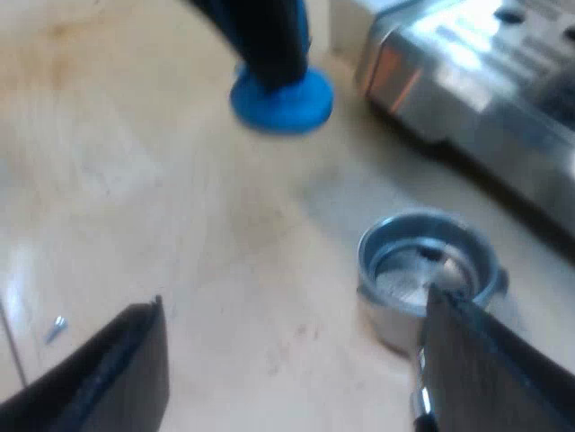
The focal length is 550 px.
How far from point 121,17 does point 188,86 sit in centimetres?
11.2

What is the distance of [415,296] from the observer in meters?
0.259

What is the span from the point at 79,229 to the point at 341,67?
208 mm

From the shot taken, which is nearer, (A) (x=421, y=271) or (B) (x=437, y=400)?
(B) (x=437, y=400)

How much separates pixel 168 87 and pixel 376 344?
23.5cm

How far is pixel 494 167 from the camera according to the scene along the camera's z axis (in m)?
0.286

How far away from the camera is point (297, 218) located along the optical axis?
12.06 inches

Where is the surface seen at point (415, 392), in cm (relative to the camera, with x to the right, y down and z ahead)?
(5.2, 7.3, 24.2)

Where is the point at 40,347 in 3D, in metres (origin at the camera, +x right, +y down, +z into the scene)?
(-0.121, 0.058, 0.262)

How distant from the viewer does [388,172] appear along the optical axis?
32.6 centimetres

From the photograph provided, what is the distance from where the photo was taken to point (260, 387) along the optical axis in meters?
0.246

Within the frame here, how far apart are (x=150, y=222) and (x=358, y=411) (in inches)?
6.02

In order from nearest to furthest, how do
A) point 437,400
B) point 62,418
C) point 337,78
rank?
point 62,418 < point 437,400 < point 337,78

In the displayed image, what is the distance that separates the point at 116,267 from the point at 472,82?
0.209 m

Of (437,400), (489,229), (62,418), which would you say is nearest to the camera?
(62,418)

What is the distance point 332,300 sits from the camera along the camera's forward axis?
0.894 feet

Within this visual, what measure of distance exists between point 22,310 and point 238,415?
0.124 meters

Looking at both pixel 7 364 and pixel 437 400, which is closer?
pixel 437 400

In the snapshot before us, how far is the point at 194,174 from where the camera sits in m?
0.331

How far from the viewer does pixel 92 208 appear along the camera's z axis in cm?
31.6

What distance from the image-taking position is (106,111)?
14.57 inches

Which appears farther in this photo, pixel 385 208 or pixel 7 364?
pixel 385 208

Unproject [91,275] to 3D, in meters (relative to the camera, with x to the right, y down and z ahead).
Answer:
(-0.106, 0.026, 0.287)
